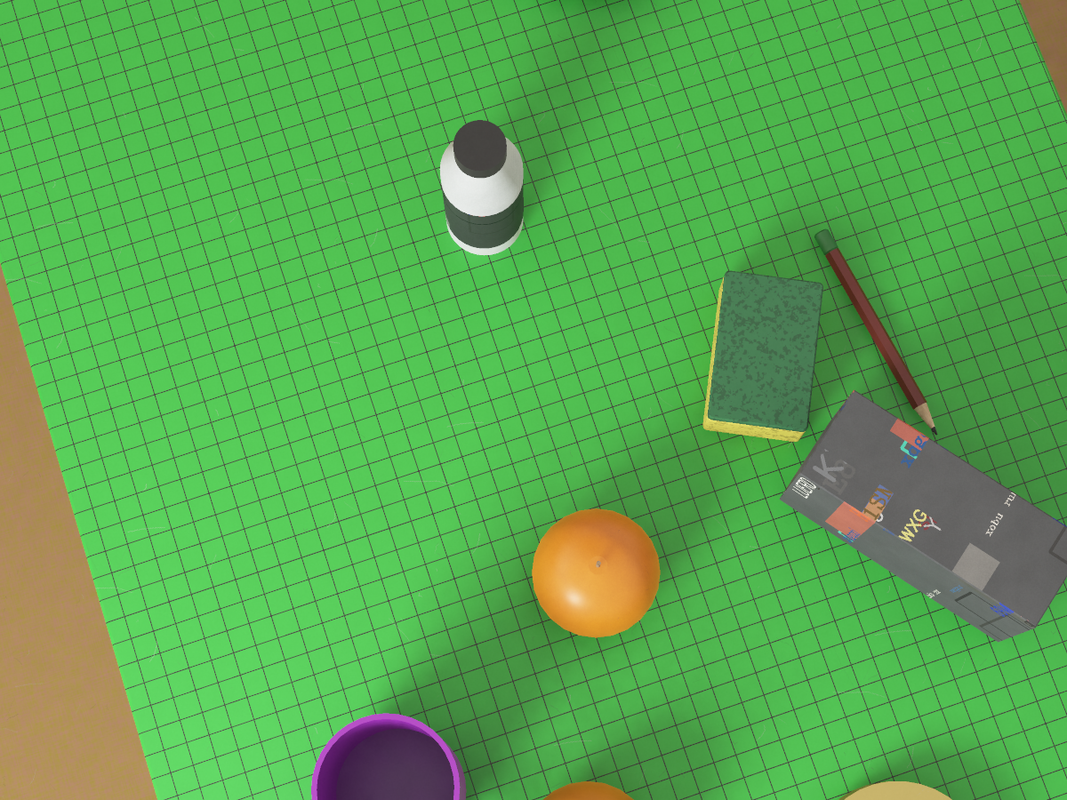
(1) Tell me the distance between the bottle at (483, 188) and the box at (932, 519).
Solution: 31.5 centimetres.
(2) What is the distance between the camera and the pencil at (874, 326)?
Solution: 121.4 centimetres.
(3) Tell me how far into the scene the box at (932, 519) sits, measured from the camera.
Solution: 110.7 centimetres.
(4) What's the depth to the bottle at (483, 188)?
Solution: 112.6 centimetres.
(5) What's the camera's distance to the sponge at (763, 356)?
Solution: 118.1 centimetres.
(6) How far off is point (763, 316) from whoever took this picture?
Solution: 118.6 centimetres.
